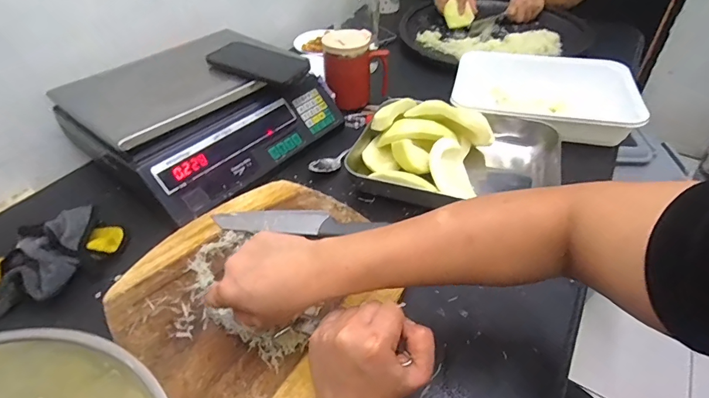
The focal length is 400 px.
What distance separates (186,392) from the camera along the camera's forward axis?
0.37 metres

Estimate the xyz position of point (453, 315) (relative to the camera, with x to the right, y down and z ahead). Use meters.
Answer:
(0.111, 0.130, 0.446)

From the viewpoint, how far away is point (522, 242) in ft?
1.05

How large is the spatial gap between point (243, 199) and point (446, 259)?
1.085 feet

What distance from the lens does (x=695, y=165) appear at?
5.893ft

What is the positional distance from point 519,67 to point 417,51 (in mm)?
265

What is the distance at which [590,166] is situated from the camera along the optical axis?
66.4 cm

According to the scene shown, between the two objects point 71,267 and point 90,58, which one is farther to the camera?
point 90,58

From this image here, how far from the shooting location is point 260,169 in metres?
0.61

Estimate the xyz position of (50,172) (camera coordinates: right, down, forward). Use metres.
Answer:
(-0.512, -0.045, 0.674)

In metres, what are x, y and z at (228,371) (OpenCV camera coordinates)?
(-0.122, 0.168, 0.388)

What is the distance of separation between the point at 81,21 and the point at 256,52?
1.021 ft

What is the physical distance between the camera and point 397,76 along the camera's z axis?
0.98 m

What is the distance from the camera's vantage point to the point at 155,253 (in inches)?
19.66

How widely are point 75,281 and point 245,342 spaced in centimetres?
24.6

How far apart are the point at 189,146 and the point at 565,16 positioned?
3.247ft

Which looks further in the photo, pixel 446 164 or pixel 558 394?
pixel 446 164

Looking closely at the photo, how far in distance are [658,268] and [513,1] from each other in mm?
1034

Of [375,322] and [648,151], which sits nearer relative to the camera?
[375,322]

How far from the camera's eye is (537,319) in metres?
0.43

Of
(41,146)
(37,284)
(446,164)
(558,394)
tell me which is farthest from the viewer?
(41,146)

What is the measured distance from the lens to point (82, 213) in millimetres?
530

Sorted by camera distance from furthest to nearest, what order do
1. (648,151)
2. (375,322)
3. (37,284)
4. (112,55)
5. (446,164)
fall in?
1. (648,151)
2. (112,55)
3. (446,164)
4. (37,284)
5. (375,322)
